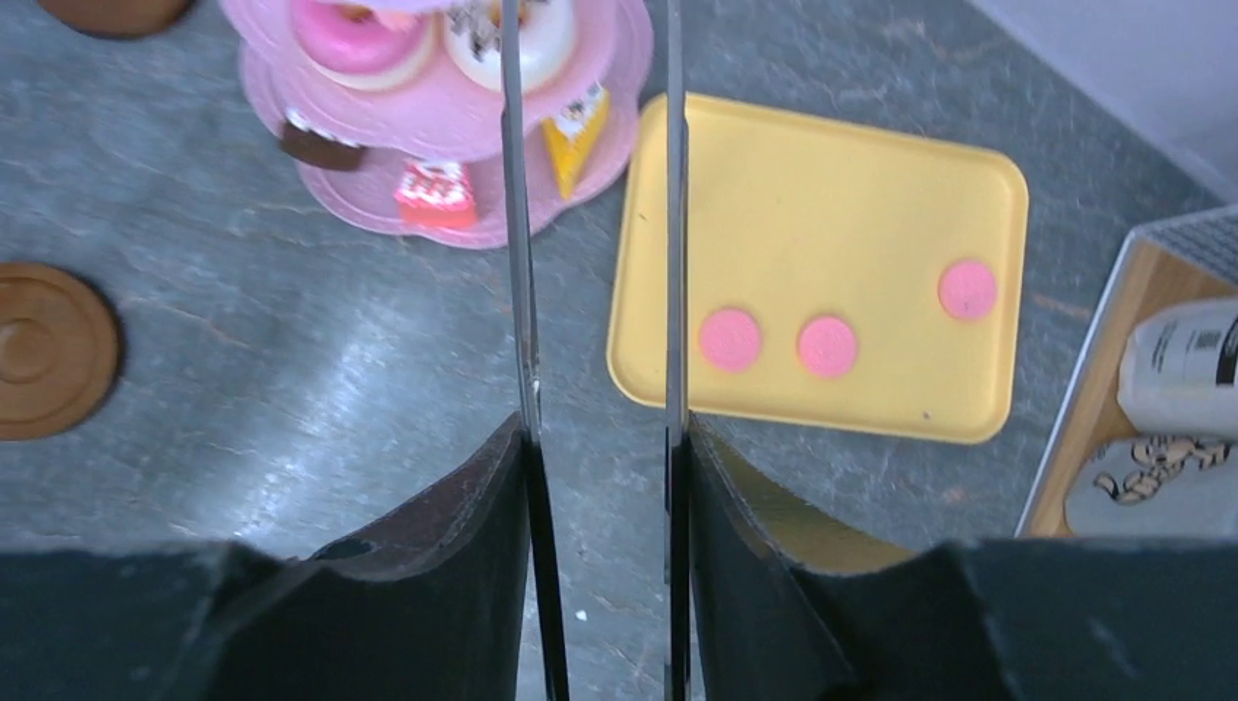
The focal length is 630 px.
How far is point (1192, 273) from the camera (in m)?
0.490
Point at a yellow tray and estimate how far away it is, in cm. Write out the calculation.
Pixel: (840, 208)
Edges: (689, 252), (1020, 291)
Apparent size = sqrt((1020 - 689)^2 + (291 - 252)^2) = 333 px
Physical size ≈ 25.6 cm
Depth = focal length * physical size / apparent size = 630 * 25.6 / 333 = 48.4 cm
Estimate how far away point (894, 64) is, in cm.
47.9
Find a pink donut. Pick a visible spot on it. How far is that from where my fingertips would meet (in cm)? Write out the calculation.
Where the fingertips would meet: pixel (607, 426), depth ≈ 14.9 cm
Pink donut: pixel (354, 47), depth ≈ 29.8 cm
Forward = object depth - fingertip depth = 29.8 - 14.9 = 14.9 cm
Right of the fingertips ≈ -12.3 cm
Down from the fingertips ≈ -16.3 cm
Straight-line distance = sqrt(forward^2 + right^2 + down^2) = sqrt(14.9^2 + (-12.3)^2 + (-16.3)^2) = 25.3 cm
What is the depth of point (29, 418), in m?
0.382
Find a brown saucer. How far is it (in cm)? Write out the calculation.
Pixel: (57, 327)
Edges: (59, 270), (59, 431)
Apparent size = 431 - 270 = 161 px
Physical size ≈ 9.9 cm
Depth = focal length * physical size / apparent size = 630 * 9.9 / 161 = 38.7 cm
